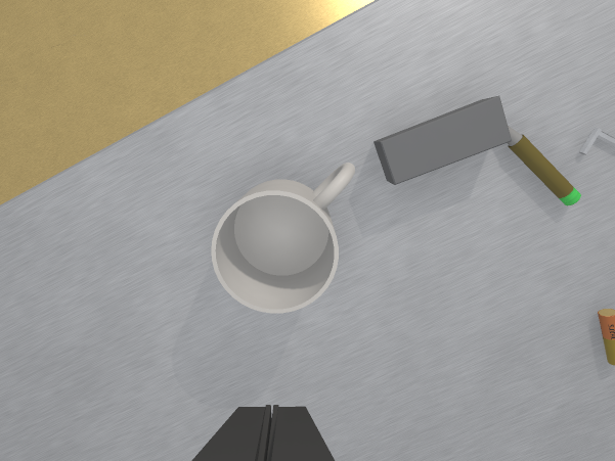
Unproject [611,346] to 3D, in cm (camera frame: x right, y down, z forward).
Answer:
(26.7, 10.1, 36.5)

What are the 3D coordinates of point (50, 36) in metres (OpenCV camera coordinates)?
(-0.741, -0.561, 1.188)

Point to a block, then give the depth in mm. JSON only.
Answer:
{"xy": [443, 140], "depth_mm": 305}

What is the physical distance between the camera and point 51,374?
385 mm

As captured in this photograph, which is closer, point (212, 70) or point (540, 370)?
point (540, 370)

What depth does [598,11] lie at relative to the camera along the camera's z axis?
0.318 meters

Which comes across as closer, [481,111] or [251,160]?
[481,111]

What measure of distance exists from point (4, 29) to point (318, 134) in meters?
1.320

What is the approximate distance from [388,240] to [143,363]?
251 millimetres

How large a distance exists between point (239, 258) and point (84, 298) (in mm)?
151

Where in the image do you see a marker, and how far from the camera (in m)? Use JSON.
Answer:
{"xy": [542, 169], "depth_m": 0.330}

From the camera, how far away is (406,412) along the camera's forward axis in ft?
1.291

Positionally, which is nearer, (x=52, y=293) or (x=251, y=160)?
(x=251, y=160)

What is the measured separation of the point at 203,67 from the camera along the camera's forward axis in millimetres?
1207

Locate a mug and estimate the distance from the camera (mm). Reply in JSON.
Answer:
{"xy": [279, 243], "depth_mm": 353}

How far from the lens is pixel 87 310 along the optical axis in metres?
0.371

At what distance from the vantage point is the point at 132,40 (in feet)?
3.907

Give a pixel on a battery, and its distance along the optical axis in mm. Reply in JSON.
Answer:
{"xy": [612, 336], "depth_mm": 362}

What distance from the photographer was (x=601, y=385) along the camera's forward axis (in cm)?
38.7

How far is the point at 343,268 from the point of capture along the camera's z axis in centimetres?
36.2

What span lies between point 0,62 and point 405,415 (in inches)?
56.84
